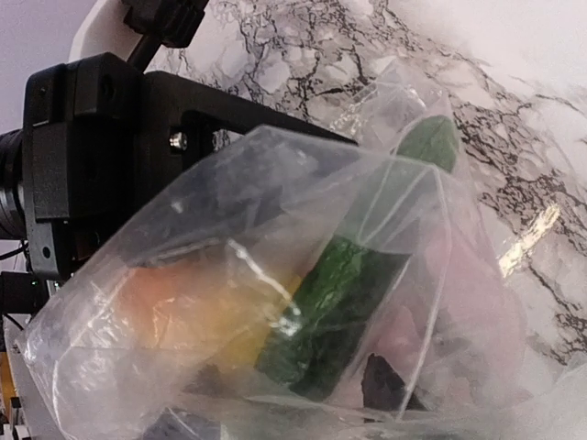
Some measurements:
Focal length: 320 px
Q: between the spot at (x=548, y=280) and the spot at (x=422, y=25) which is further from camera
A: spot at (x=422, y=25)
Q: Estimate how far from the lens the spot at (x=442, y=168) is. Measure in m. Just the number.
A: 0.11
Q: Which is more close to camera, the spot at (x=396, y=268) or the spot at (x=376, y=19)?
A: spot at (x=396, y=268)
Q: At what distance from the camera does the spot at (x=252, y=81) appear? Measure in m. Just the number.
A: 0.18
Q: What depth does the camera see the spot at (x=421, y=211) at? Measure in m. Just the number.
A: 0.11
